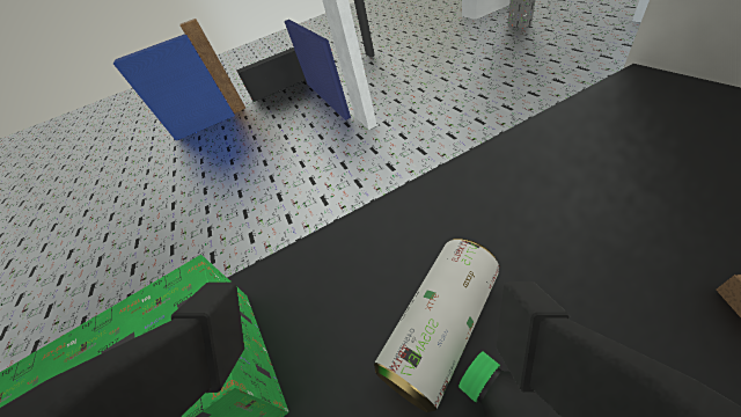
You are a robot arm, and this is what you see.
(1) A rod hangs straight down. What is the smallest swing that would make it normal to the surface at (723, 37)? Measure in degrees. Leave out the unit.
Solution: 90
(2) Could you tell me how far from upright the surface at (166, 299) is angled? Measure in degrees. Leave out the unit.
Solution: 90
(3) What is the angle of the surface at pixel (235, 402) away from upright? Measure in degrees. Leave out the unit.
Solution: 0
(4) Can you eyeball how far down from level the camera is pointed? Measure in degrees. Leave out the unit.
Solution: 45
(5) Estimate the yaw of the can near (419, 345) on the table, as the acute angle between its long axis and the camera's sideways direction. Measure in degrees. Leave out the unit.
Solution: 55
